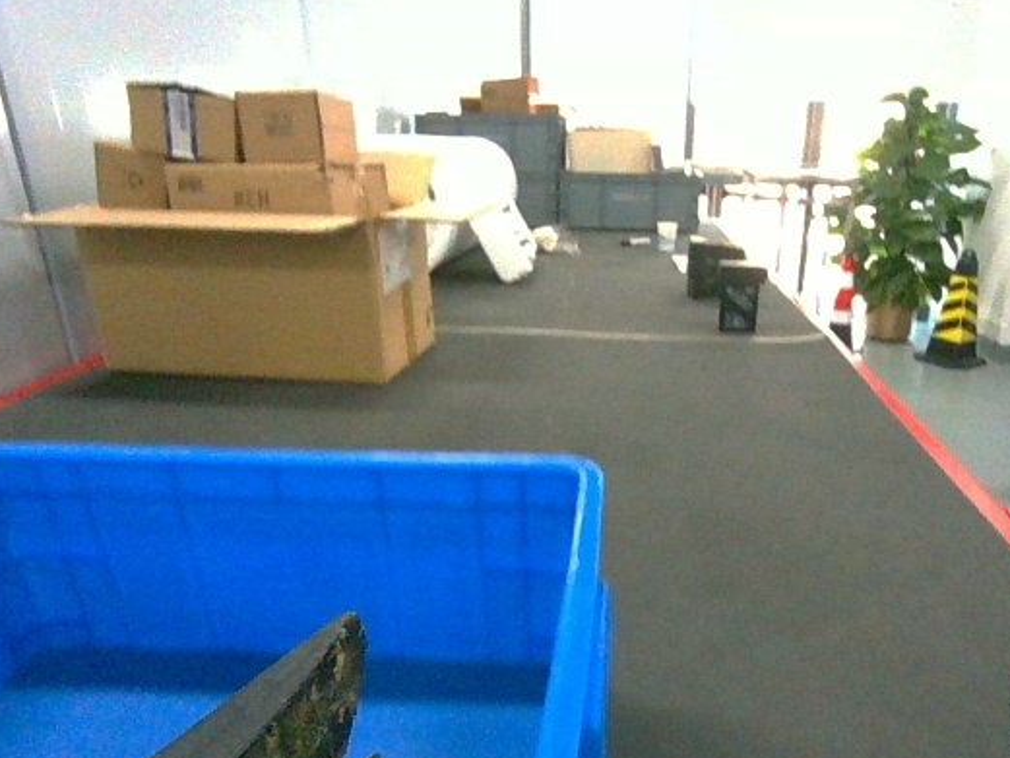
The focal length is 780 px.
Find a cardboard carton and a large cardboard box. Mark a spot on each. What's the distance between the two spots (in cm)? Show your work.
Cardboard carton: at (126, 173), depth ≈ 113.0 cm
Large cardboard box: at (285, 125), depth ≈ 109.6 cm
Difference across the image ≈ 25.4 cm
Depth difference = 113.0 − 109.6 = 3.4 cm
Distance = √(difference across the image² + depth difference²) = √(25.4² + 3.4²) = 25.6 cm
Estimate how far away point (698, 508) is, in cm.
82.0
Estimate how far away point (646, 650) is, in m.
0.588
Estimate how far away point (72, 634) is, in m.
0.552
